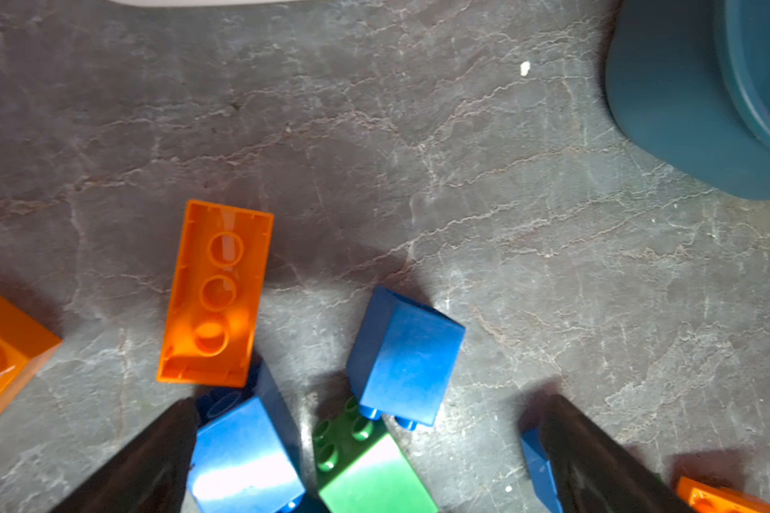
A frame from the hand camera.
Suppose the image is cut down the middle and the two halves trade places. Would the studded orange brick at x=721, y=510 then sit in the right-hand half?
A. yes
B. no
B.
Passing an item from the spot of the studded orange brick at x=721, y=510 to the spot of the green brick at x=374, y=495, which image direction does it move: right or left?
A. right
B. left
B.
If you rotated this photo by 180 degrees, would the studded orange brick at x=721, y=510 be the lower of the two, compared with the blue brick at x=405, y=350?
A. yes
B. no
B.
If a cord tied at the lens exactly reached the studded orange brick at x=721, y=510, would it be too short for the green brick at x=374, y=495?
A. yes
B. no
B.
